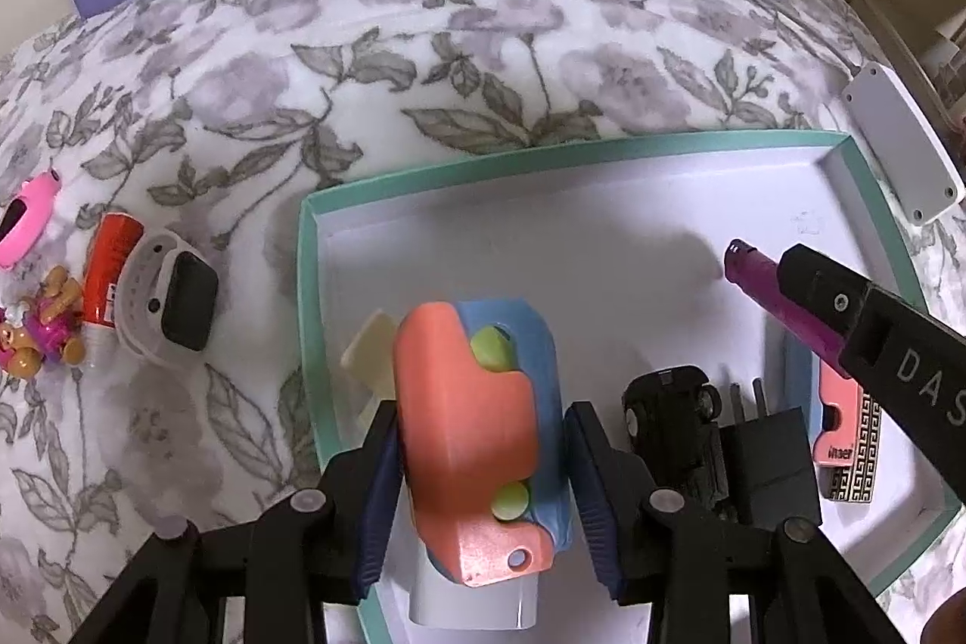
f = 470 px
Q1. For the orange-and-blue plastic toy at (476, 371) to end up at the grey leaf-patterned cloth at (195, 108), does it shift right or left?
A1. left

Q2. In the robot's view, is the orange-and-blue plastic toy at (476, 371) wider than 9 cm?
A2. nope

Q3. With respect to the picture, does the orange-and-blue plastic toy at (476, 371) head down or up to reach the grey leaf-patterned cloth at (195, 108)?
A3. up

